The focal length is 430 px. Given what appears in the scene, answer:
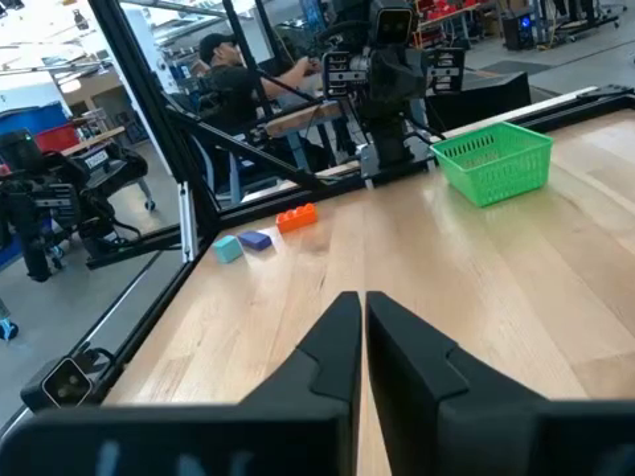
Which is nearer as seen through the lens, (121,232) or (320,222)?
(320,222)

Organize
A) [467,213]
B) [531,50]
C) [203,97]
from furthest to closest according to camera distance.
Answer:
[531,50]
[203,97]
[467,213]

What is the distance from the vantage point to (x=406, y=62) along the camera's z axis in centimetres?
51.0

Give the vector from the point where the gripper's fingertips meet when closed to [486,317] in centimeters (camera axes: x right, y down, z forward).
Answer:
(12.3, 4.7, 23.2)

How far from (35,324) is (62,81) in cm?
267.1

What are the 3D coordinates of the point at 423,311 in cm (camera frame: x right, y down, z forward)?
(9.5, 6.5, 37.8)

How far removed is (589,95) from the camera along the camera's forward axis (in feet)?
2.21

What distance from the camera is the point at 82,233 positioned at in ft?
2.65

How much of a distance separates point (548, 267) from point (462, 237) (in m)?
0.11

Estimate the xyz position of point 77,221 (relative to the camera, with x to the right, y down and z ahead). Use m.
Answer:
(-0.445, -0.031, 0.797)

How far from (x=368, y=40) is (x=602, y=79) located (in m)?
3.69

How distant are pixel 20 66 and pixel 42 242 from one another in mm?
4445

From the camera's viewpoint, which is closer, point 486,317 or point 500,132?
point 486,317

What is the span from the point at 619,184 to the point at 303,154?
63.05 inches

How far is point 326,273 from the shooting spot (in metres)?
0.50

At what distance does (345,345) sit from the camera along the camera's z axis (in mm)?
73

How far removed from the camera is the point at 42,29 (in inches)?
162.91

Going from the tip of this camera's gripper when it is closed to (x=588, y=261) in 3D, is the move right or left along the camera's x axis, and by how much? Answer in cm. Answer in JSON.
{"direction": "right", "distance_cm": 21.9}

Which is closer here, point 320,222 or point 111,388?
point 111,388

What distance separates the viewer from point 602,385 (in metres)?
0.25

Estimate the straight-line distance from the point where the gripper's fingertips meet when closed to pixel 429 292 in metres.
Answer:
0.30

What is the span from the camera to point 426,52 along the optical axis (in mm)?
505

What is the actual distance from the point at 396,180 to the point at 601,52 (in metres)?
4.68

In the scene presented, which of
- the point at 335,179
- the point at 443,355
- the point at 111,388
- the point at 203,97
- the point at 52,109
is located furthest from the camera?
the point at 52,109

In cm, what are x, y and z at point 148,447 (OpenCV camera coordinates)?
(-1.4, 1.7, 3.5)

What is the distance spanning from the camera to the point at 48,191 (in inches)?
30.12

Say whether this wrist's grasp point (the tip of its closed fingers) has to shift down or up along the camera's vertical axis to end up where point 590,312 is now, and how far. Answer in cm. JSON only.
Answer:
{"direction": "down", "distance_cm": 3.7}
